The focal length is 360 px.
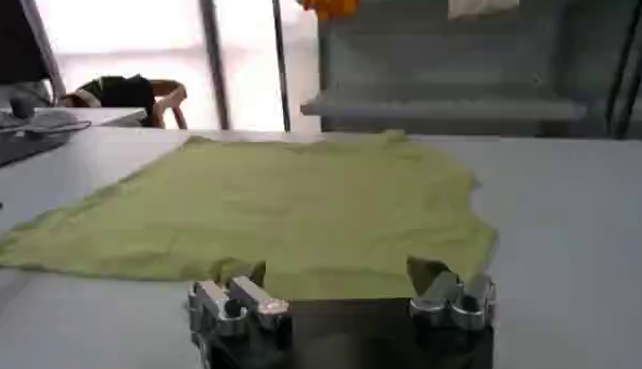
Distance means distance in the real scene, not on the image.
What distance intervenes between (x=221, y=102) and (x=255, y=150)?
151.2 centimetres

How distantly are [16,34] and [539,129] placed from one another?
1.788 m

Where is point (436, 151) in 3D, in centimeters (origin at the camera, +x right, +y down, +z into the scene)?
(19.2, -5.5, 59.2)

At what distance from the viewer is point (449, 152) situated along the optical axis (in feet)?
1.942

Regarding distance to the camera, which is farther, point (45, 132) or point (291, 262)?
point (45, 132)

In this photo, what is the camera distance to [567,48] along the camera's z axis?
1.272 m

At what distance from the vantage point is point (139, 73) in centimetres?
218.6

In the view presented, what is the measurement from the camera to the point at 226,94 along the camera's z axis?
203.8 centimetres

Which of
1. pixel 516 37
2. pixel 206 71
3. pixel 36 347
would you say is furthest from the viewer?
pixel 206 71

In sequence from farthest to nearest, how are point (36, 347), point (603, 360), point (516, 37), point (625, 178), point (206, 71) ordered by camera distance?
point (206, 71)
point (516, 37)
point (625, 178)
point (36, 347)
point (603, 360)

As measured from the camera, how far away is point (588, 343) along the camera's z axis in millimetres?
234

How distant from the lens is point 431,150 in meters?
0.601

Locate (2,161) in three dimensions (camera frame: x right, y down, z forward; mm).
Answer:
(-582, -42, 667)

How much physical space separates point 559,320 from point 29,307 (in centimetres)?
42.7

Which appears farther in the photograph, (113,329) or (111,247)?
(111,247)

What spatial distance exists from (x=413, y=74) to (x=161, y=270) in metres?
1.363

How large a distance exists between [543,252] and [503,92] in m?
1.099

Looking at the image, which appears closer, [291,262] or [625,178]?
[291,262]

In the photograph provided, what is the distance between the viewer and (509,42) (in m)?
1.330

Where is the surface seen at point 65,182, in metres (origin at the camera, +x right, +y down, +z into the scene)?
(-0.401, -0.002, 0.570)

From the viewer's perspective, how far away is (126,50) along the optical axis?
215.1cm

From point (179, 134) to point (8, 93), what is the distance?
0.693m

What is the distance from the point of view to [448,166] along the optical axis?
52.7cm
